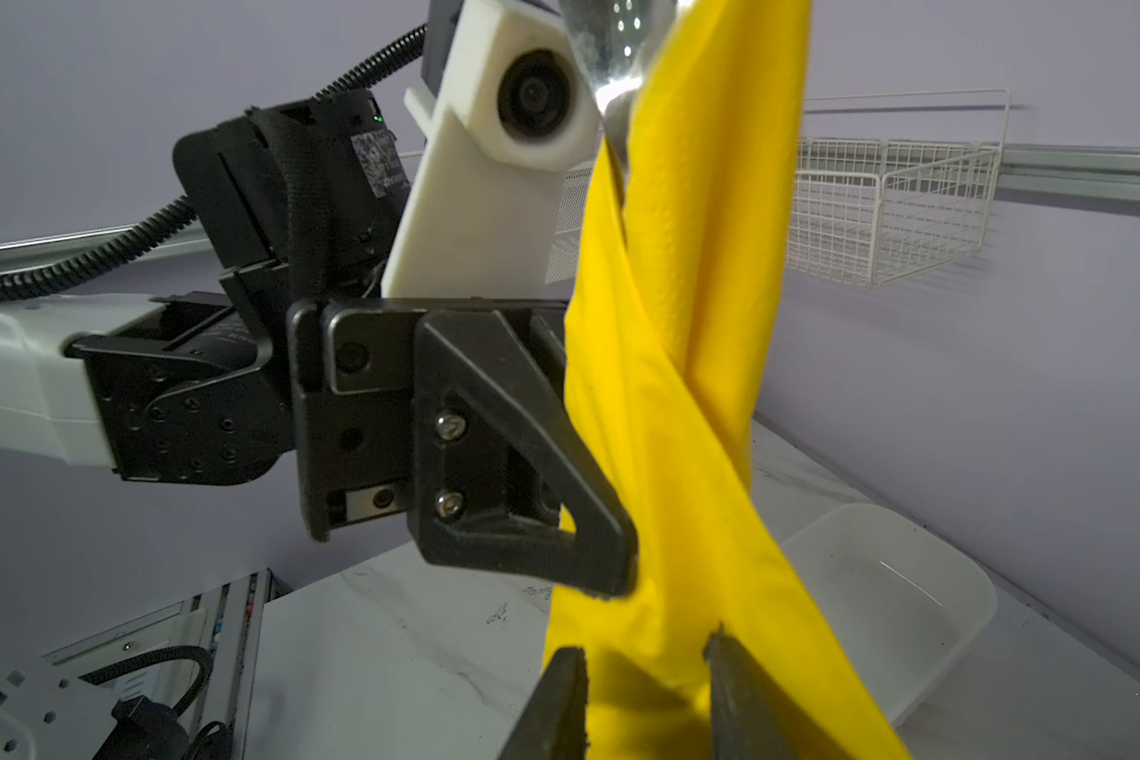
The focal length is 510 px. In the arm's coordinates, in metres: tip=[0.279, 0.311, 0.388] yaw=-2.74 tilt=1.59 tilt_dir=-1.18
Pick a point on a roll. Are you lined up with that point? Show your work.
Roll: at (680, 410)
Spot straight below the gripper: (640, 698)
Offset right in the image: about 0.010 m
Offset up in the image: about 0.013 m
Image right, in the arm's axes = (cos(yaw), sin(yaw)) = (cos(-2.74), sin(-2.74)) = (-0.920, -0.391)
Image up, in the arm's axes = (-sin(yaw), cos(yaw)) = (0.391, -0.920)
Move = offset right * image right + offset up * image up = 0.010 * (-0.920, -0.391) + 0.013 * (0.391, -0.920) = (-0.004, -0.016) m
New position = tip + move = (0.279, 0.311) + (-0.004, -0.016) = (0.275, 0.295) m
Distance to move = sqrt((-0.004)^2 + (-0.016)^2) = 0.016 m
Lined up (within 0.02 m)? 0.016 < 0.02, so yes
